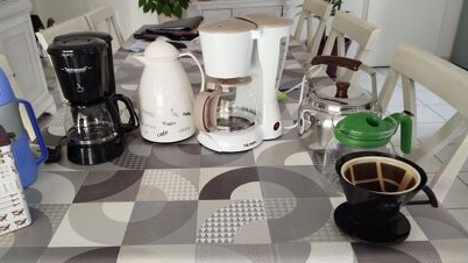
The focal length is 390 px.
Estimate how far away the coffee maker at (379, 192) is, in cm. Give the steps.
Endpoints: (336, 207), (438, 207)
Real size ≈ 17.4 cm
Apparent size = 438 − 336 = 102 px
Distance from the camera = focal length × real size / apparent size = 390 × 17.4 / 102 = 66.5 cm
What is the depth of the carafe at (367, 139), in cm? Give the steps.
Endpoints: (323, 164), (412, 116)
Real size ≈ 19.7 cm
Apparent size = √((412 − 323)² + (164 − 116)²) = 101 px
Distance from the camera = focal length × real size / apparent size = 390 × 19.7 / 101 = 76.1 cm
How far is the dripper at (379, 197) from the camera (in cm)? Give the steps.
Endpoints: (337, 206), (438, 206)
Real size ≈ 17.4 cm
Apparent size = 438 − 337 = 101 px
Distance from the camera = focal length × real size / apparent size = 390 × 17.4 / 101 = 67.2 cm
